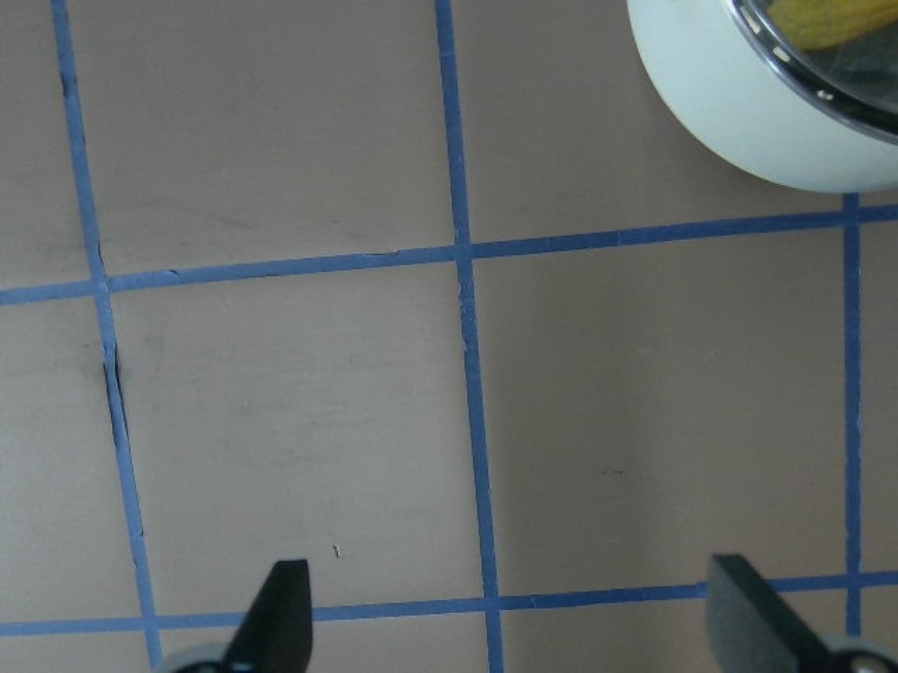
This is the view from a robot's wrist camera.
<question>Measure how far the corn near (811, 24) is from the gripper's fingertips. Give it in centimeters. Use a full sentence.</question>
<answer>The Euclidean distance from the gripper fingertips to the corn near (811, 24) is 31.5 cm.</answer>
